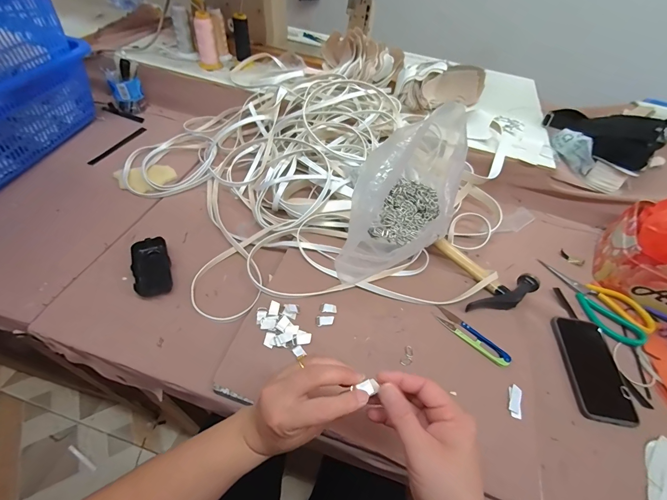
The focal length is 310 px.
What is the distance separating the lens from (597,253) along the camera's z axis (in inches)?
24.32

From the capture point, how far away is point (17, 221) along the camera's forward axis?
0.55 metres

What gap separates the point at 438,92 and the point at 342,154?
27.3 cm

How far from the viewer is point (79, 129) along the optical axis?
0.73 m

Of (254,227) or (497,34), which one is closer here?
(254,227)

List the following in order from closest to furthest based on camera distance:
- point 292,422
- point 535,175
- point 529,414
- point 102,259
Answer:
point 292,422 < point 529,414 < point 102,259 < point 535,175

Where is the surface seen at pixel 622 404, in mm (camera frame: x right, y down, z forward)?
(403, 216, 432)

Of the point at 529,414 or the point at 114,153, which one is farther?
the point at 114,153

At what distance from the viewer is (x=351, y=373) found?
0.28m

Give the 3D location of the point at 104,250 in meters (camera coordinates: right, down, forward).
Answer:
(-0.395, 0.001, 0.532)

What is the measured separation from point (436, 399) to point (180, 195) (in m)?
0.59

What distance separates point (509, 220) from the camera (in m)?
0.68

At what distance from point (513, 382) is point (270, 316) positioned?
1.147ft

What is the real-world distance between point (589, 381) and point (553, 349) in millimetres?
59

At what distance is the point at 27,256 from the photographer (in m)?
0.51

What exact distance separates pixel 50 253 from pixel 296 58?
2.255ft

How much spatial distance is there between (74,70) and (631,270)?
115.0cm

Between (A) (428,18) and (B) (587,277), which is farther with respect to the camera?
(A) (428,18)

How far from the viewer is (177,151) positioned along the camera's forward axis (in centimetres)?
70.8

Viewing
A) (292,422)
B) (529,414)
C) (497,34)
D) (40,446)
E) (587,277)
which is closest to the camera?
(292,422)

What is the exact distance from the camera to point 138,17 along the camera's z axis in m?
1.05

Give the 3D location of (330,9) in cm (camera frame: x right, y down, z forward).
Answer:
(-1.9, -144.5, 186.1)

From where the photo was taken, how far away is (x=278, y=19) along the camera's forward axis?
881 millimetres
